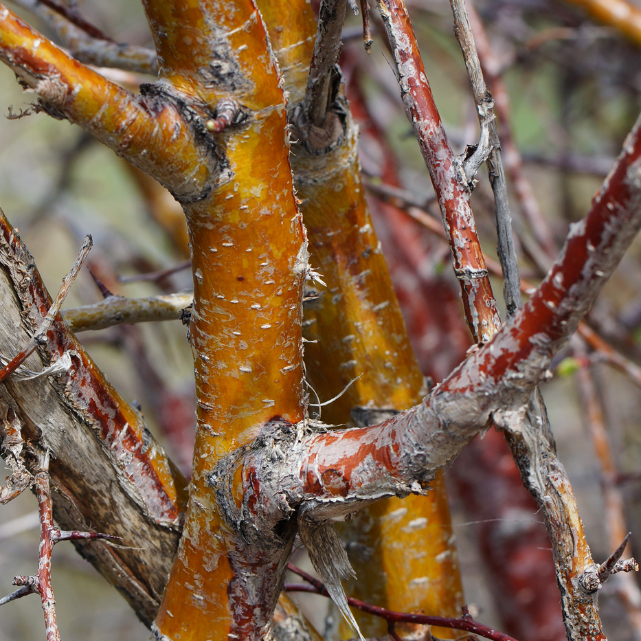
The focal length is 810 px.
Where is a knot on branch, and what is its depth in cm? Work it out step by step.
Position in the image: (262, 481)
Edges: (241, 537), (286, 420)
Span in the image = √((286 - 241)² + (537 - 420)²) = 125 px
Physical span ≈ 4.1 cm
Distance = focal length · physical span / span in the image = 810 · 4.1 / 125 = 26.6 cm
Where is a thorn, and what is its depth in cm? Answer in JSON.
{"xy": [9, 598], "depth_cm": 26.8}
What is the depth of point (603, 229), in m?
0.188
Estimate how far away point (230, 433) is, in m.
0.277
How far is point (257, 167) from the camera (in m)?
0.257
